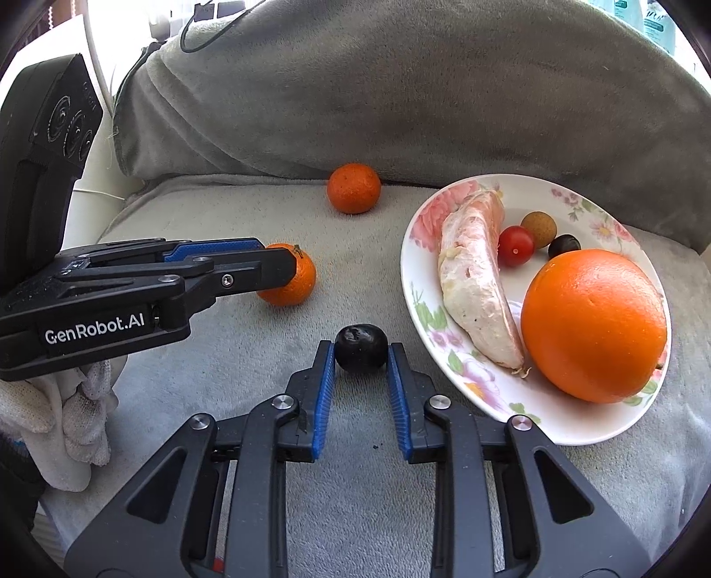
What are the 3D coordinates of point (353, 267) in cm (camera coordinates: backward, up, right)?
(-17.3, 0.8, -0.2)

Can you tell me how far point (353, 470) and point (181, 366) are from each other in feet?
0.394

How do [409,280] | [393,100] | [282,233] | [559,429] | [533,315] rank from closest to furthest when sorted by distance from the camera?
1. [559,429]
2. [533,315]
3. [409,280]
4. [393,100]
5. [282,233]

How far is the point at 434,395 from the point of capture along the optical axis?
0.082 meters

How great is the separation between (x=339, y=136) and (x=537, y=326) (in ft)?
0.642

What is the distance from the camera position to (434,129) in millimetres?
179

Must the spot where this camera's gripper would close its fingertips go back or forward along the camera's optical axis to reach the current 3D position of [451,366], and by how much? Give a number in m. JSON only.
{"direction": "back", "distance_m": 0.034}

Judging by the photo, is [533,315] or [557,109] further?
[557,109]

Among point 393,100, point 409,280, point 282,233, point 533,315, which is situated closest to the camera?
point 533,315

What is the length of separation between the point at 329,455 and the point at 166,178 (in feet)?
1.268

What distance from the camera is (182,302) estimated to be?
63 mm

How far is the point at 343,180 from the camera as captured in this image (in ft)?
0.630

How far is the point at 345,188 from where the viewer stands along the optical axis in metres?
0.191

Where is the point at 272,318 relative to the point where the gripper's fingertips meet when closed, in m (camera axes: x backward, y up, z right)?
(-0.027, 0.015, -0.051)

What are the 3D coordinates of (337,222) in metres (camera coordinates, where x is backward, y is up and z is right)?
(-0.205, 0.045, -0.015)

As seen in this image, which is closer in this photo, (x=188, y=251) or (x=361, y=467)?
(x=361, y=467)

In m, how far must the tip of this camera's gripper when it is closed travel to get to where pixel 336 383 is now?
0.017

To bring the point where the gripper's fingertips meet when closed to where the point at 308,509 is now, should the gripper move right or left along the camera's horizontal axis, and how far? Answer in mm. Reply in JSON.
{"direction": "left", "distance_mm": 22}

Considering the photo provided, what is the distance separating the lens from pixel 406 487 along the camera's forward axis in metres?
0.091

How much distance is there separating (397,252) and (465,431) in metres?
0.128

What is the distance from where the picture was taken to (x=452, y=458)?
5.4 centimetres

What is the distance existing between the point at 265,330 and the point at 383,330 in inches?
2.68

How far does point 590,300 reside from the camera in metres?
0.071

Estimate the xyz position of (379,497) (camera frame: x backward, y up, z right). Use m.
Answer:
(-0.089, -0.091, 0.010)

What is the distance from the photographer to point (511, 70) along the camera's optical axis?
122mm

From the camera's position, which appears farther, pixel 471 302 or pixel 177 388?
pixel 177 388

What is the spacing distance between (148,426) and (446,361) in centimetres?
17.3
